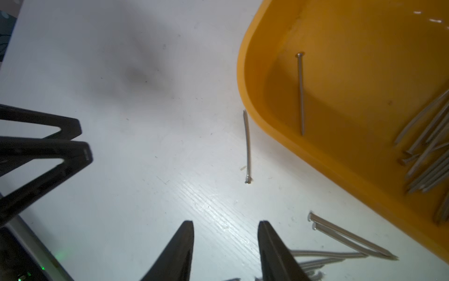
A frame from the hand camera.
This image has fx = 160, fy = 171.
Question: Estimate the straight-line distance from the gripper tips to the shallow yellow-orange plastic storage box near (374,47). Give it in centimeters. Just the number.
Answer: 19.0

